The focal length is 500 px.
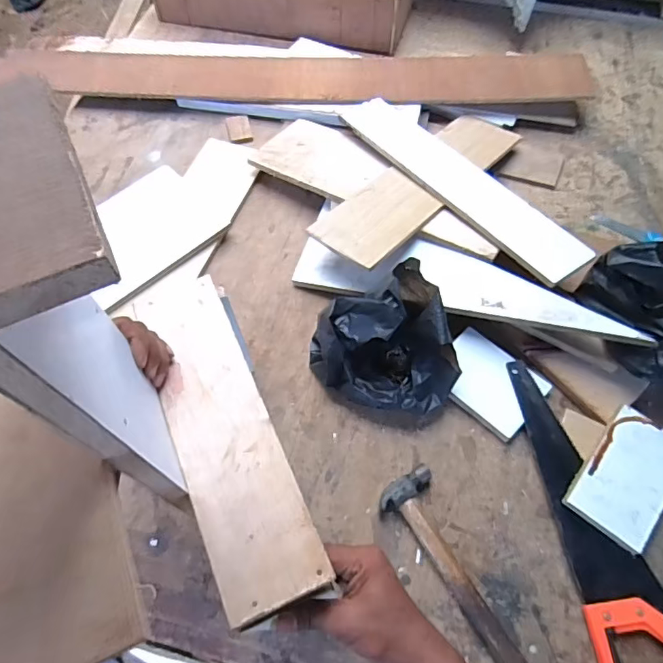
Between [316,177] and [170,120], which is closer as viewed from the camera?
[316,177]

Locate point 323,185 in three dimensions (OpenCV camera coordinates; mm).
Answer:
(-13, -245, 838)

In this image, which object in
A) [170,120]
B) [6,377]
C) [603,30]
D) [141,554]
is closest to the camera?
[6,377]

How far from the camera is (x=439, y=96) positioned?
37.44 inches

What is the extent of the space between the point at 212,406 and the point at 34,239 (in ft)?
0.987

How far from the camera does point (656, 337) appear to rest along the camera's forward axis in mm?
642

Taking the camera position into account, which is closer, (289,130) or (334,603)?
(334,603)

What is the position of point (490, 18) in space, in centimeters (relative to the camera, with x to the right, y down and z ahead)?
(37.3, -73.3, 117.0)

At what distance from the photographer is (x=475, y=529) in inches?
24.78

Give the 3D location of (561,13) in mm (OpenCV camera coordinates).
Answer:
(534, -739, 1159)

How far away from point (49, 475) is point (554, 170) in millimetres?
926

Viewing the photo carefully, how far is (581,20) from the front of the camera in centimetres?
115.7

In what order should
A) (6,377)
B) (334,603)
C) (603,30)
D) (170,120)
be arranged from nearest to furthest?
(6,377) → (334,603) → (170,120) → (603,30)

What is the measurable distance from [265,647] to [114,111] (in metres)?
0.973

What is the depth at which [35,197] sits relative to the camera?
20.5 centimetres

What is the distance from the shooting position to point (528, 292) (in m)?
0.693

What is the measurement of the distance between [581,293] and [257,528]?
23.35 inches

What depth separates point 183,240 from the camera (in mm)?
827

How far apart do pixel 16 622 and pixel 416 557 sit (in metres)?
0.455

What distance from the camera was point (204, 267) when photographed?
0.815 metres

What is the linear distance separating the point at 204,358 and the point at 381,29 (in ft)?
2.896

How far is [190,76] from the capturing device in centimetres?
101.8
